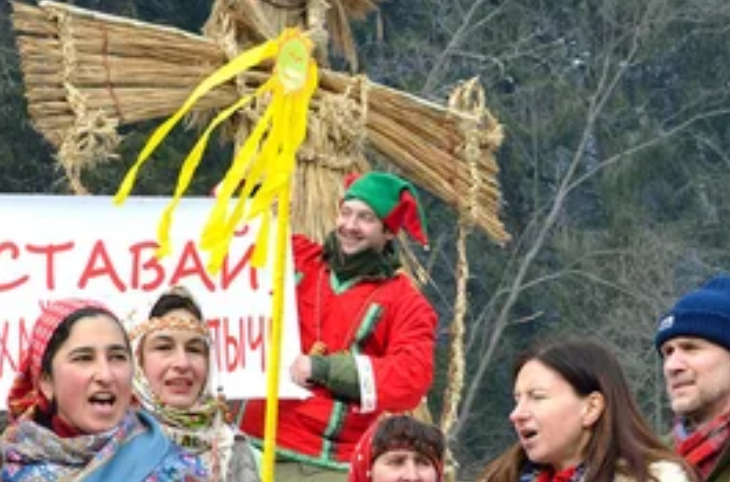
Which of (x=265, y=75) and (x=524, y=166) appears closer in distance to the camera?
(x=265, y=75)

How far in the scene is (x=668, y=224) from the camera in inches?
939

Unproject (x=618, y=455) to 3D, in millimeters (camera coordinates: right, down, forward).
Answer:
(516, 437, 4494)

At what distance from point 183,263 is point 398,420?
71.2 inches

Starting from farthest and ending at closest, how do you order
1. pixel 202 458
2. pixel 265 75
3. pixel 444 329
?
pixel 444 329
pixel 265 75
pixel 202 458

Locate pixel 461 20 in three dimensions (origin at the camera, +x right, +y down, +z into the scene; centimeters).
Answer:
(101, -231, 2334)

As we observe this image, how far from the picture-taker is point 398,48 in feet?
75.3

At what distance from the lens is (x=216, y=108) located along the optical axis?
28.6 ft

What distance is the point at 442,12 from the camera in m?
23.4

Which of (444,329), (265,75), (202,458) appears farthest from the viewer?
(444,329)

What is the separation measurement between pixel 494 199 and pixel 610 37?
623 inches

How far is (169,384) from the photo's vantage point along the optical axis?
5253 mm

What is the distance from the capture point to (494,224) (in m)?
8.46

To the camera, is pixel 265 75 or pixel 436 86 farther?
pixel 436 86

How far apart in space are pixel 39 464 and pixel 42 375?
0.64ft

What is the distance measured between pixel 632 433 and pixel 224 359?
2826mm

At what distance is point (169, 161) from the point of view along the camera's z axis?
70.6 ft

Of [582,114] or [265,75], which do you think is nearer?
[265,75]

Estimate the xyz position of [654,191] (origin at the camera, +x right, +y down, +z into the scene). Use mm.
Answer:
(3201, -547, 24583)

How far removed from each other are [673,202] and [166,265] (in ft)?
58.0

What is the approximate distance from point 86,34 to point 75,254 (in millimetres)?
1083

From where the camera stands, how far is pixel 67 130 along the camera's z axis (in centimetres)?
768

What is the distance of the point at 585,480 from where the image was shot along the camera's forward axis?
4.48m
